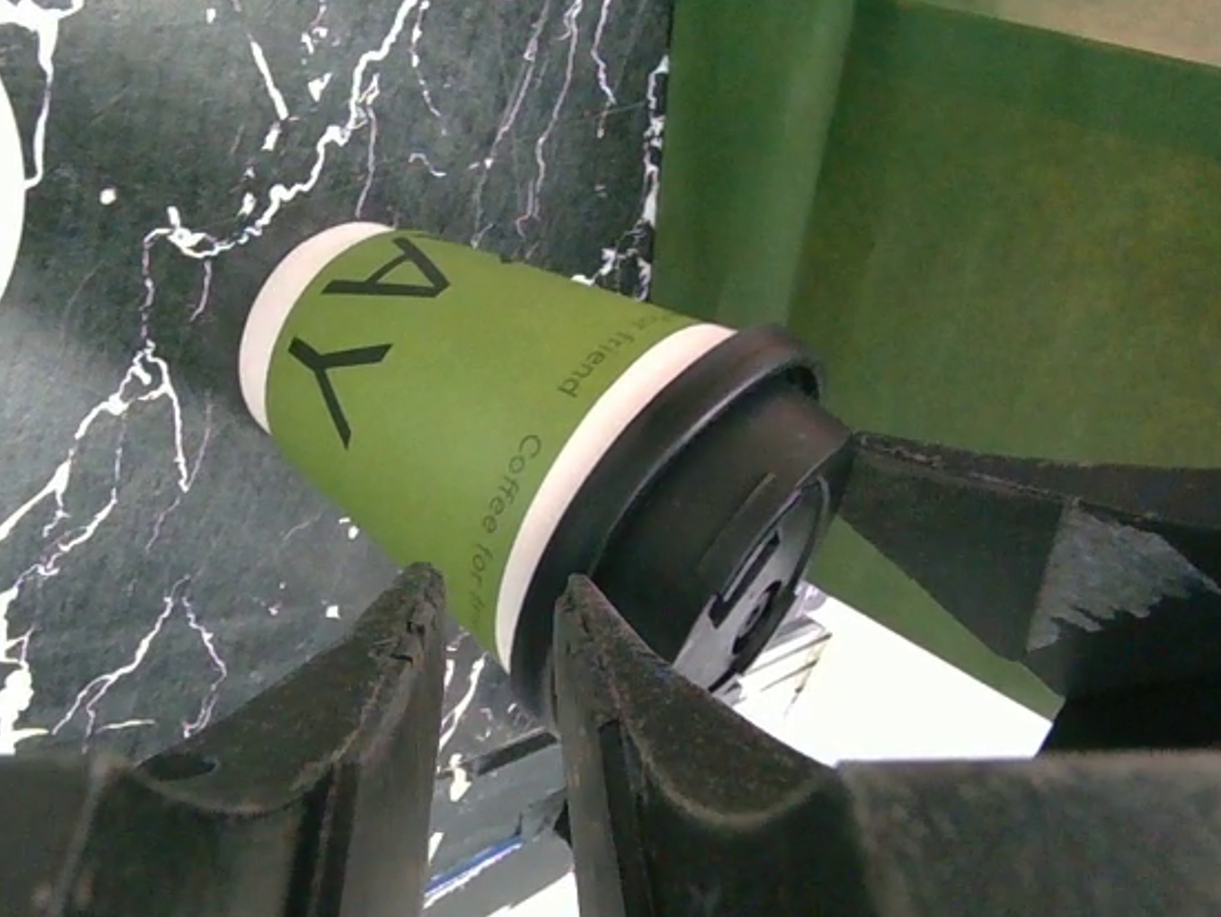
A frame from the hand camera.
1. is the takeout coffee cup at <545, 431> thinner than 11 centimeters across
Reply YES or NO.
YES
2. Please compute the straight-line distance between the black lid at <695, 522> and the takeout coffee cup at <545, 431>. Measure in centimetres. Round it. Digits only.
3
3. Looking at this picture, how long is the takeout coffee cup at <545, 431>? Measure in centimetres. Round it. Digits only.
13
4. In this picture, how far from the camera is the black lid at <695, 522>? Measure in centimetres. Round it. Digits only.
15
5. Need the farther of the takeout coffee cup at <545, 431> and the green bag at <1066, 154> from the camera.
green bag
